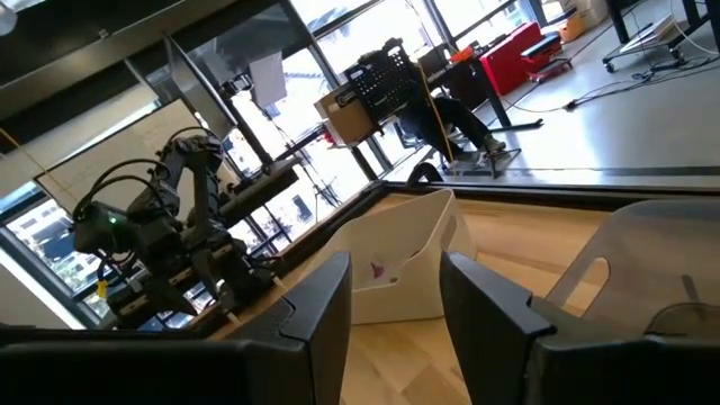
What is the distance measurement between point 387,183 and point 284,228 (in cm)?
273.9

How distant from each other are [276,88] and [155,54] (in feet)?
4.354

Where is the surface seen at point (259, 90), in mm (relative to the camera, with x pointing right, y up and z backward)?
(-804, 839, -2712)

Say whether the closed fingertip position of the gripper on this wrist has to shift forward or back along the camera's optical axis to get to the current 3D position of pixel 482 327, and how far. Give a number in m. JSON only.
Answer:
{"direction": "back", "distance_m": 0.032}

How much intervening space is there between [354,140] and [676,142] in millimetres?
1813

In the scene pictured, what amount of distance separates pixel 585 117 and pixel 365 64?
1701mm

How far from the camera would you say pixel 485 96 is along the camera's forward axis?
3.547m

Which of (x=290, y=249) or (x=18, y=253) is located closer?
(x=290, y=249)

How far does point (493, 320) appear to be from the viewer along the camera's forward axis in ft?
0.236

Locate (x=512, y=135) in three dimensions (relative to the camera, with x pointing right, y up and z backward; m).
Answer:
(1.286, 0.598, -3.223)

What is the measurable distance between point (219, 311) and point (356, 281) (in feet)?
1.118

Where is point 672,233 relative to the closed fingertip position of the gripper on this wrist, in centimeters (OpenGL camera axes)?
(18.3, -0.1, -12.0)

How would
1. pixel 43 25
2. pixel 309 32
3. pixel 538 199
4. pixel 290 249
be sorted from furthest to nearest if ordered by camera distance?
pixel 309 32
pixel 43 25
pixel 290 249
pixel 538 199

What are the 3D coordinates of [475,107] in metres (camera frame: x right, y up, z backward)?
(1.052, 0.931, -3.544)

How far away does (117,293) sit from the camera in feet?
1.590

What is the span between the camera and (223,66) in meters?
3.508

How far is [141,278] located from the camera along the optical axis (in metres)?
0.510

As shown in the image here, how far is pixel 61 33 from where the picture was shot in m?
2.941

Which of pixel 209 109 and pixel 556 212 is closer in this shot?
pixel 556 212

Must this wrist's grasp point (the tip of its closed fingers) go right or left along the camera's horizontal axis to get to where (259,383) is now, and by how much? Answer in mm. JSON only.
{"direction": "left", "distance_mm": 22}

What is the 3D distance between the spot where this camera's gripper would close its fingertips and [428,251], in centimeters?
24.4

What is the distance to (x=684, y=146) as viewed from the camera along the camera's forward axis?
1.809 metres

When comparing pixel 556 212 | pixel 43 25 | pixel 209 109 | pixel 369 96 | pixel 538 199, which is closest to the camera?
pixel 556 212

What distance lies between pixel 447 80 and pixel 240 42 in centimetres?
208.7

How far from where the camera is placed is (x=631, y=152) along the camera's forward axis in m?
2.026

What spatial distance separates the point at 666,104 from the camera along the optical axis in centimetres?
224.1

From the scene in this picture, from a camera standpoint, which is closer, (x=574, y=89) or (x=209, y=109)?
(x=209, y=109)
